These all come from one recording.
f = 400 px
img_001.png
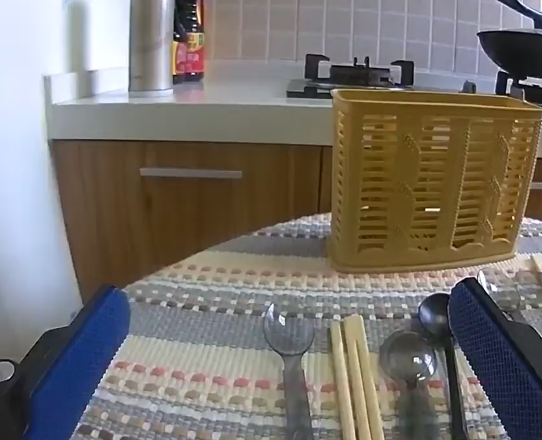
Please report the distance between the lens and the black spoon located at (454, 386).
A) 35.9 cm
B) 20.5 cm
B
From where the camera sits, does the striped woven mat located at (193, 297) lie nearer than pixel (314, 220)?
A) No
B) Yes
B
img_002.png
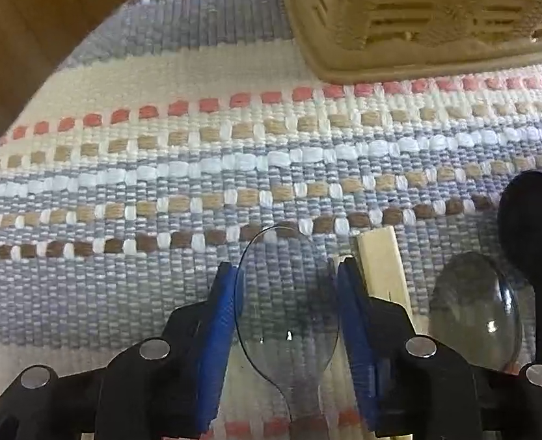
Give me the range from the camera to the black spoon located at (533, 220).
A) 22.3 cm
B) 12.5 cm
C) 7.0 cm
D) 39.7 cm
B
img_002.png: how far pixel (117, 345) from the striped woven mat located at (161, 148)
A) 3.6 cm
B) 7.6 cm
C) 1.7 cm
B
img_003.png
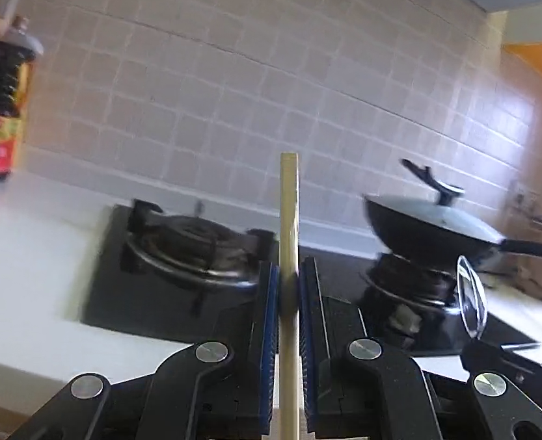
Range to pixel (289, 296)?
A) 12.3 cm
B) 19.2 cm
A
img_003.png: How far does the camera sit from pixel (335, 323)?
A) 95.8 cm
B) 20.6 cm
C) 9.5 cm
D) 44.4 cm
C
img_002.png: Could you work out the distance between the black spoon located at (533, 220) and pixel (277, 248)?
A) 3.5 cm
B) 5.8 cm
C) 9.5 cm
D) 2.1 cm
C
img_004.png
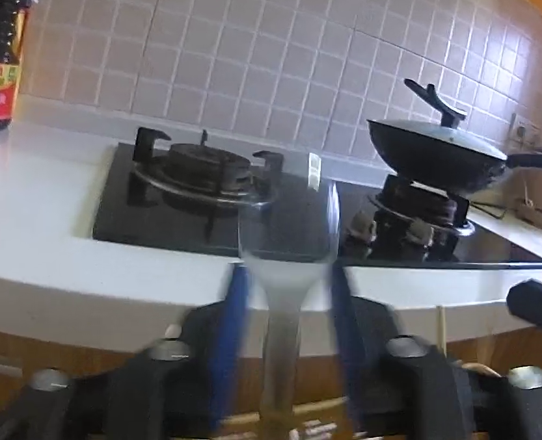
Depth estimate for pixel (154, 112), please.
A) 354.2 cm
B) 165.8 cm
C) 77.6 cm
C
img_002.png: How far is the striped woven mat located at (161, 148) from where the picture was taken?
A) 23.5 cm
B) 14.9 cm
B
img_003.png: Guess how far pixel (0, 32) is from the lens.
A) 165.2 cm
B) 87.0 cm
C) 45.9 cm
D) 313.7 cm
C
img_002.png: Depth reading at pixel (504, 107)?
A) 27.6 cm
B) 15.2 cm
B
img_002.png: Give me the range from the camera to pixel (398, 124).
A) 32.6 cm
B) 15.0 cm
B
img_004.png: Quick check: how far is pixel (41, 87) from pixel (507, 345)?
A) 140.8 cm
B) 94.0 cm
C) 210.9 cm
B
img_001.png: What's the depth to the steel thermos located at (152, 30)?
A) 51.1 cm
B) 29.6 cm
A
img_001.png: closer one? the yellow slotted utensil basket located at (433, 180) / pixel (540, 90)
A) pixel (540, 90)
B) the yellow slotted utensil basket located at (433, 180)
B
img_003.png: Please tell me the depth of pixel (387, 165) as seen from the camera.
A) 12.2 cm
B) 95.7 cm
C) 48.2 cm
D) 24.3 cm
B
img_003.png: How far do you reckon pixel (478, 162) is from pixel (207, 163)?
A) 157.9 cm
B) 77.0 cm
B
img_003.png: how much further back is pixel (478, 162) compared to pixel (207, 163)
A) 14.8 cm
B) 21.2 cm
B
